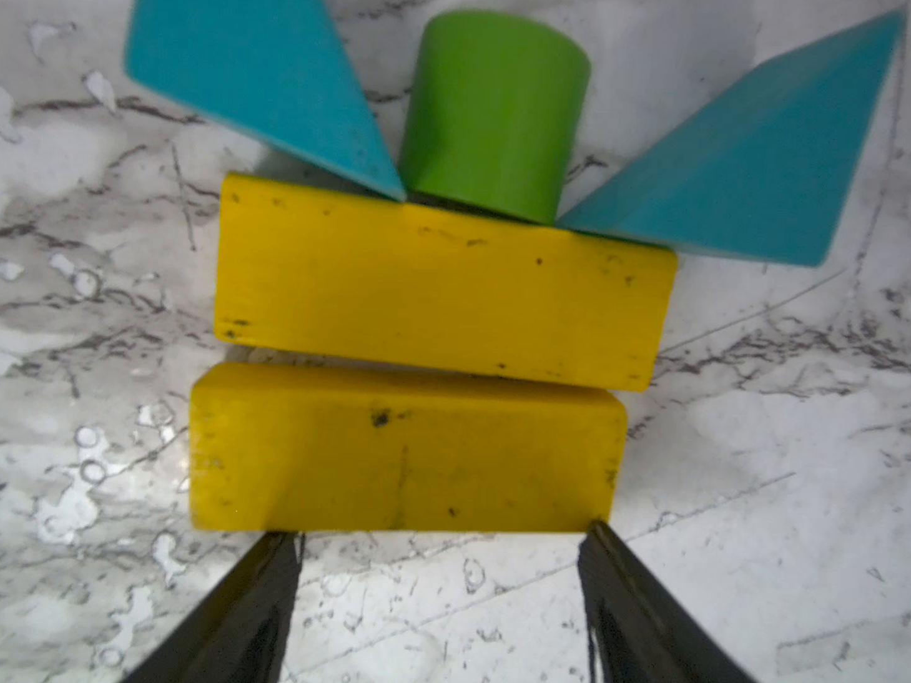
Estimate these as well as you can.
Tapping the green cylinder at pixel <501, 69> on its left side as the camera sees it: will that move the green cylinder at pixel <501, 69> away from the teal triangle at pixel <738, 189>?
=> no
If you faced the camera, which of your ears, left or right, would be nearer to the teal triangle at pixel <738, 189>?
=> left
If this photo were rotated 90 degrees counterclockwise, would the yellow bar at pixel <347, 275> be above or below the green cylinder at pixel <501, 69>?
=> below
